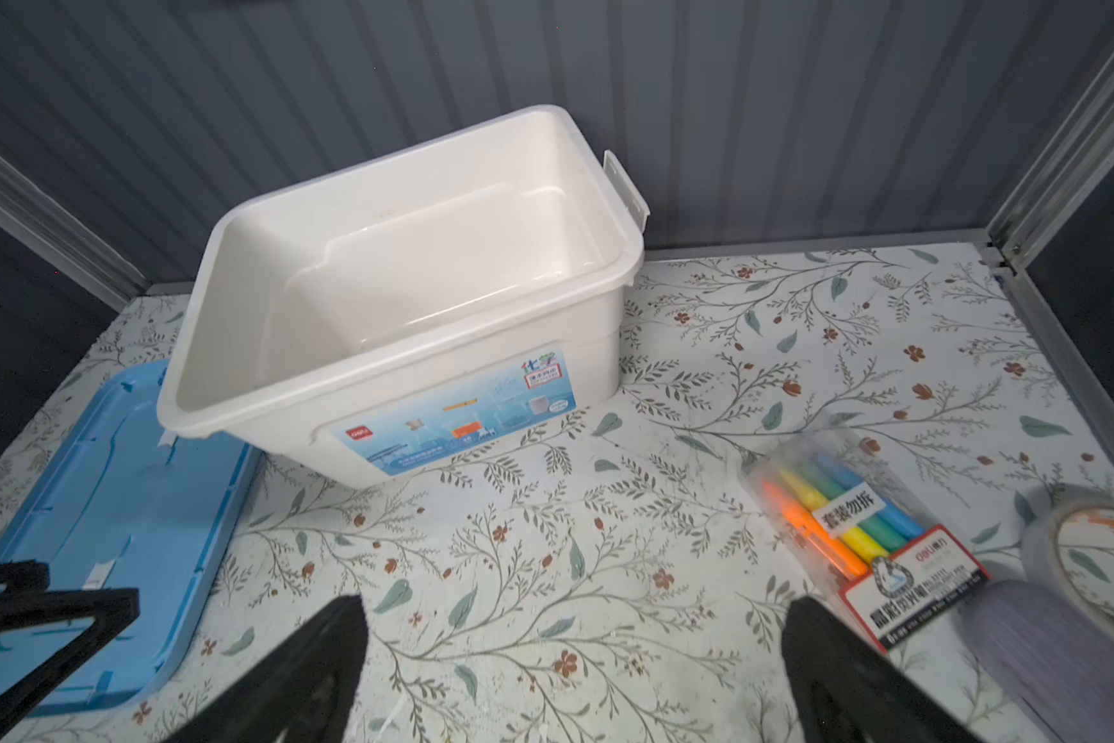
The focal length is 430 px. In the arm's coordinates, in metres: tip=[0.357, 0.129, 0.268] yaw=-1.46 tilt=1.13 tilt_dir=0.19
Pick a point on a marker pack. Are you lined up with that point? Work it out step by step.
Marker pack: pixel (848, 526)
Where the gripper would land if lowered vertically: (626, 692)
Offset right in the image ≈ 0.168 m
Offset up in the image ≈ 0.090 m
Image right, in the arm's axes = (cos(yaw), sin(yaw)) = (cos(-1.46), sin(-1.46)) = (0.111, -0.994)
Image up, in the arm's axes = (-sin(yaw), cos(yaw)) = (0.994, 0.111)
Move = offset right * image right + offset up * image up = 0.168 * (0.111, -0.994) + 0.090 * (0.994, 0.111) = (0.108, -0.157) m
Goal = tip + move = (0.357, 0.129) + (0.108, -0.157) = (0.465, -0.028) m
Distance to move = sqrt(0.108^2 + (-0.157)^2) = 0.191 m
Lined up (within 0.02 m)? 0.191 >= 0.02, so no
